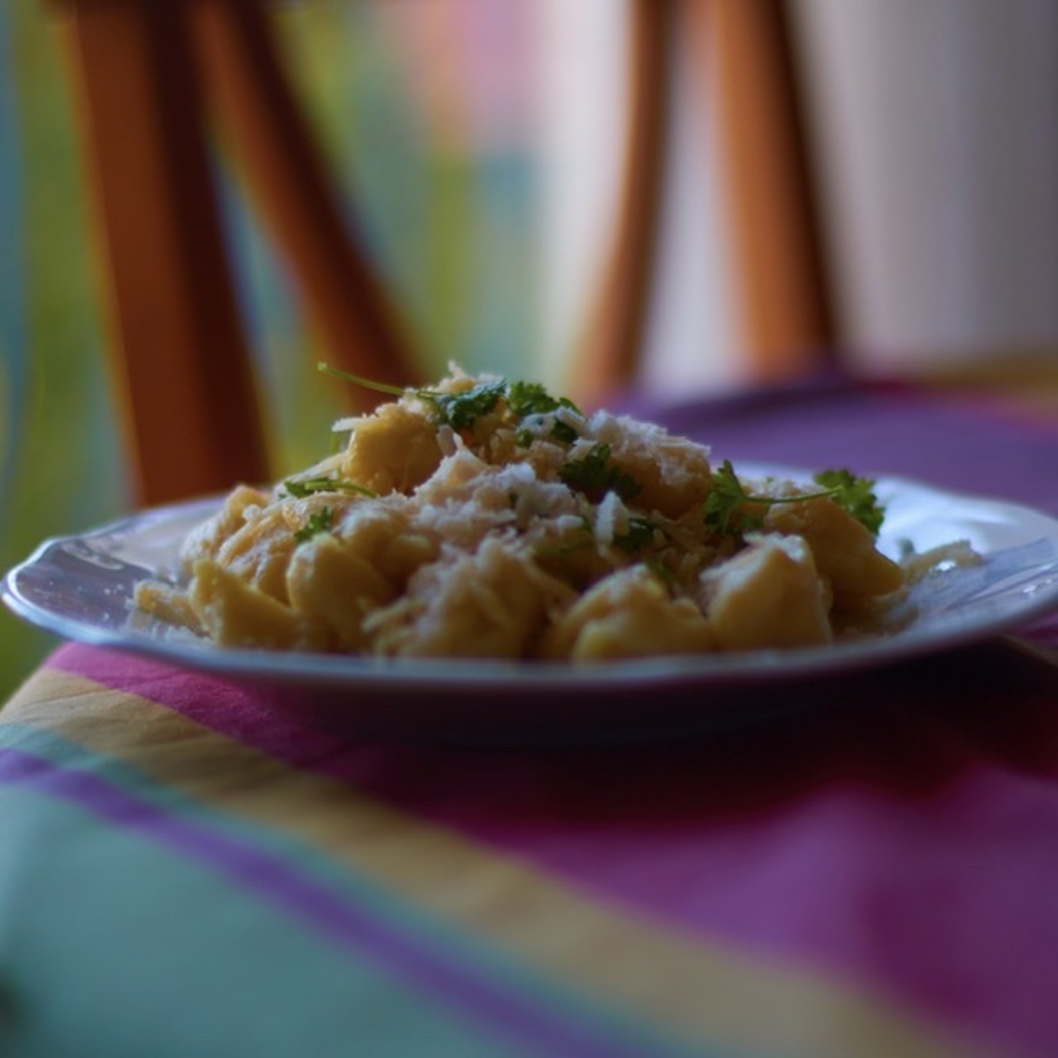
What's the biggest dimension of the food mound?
6.5 inches, roughly.
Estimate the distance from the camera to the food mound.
The depth is 19.1 inches.
